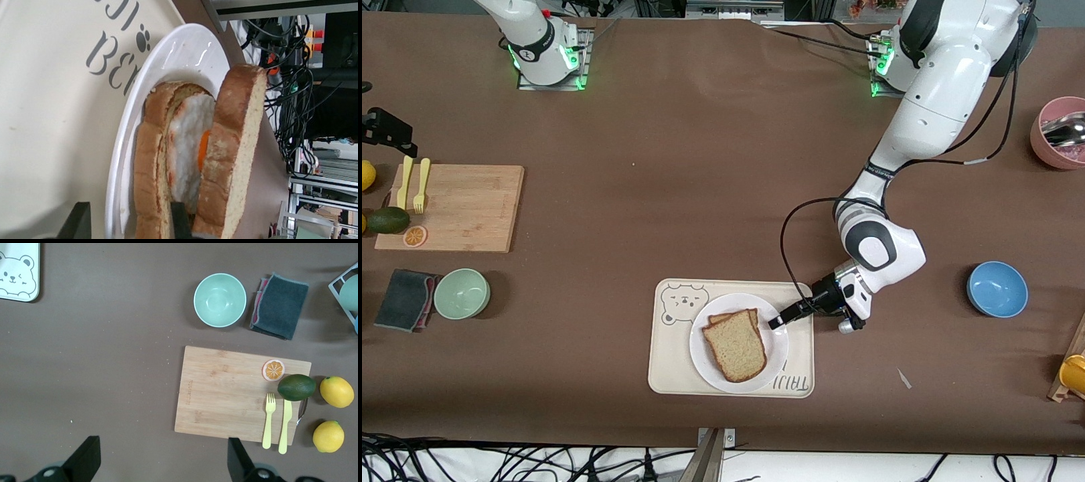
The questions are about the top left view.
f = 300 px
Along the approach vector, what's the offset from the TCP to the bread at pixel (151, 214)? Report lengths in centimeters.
2.6 centimeters
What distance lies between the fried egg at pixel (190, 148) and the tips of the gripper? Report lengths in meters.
0.067 meters
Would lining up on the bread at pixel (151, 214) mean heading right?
Yes
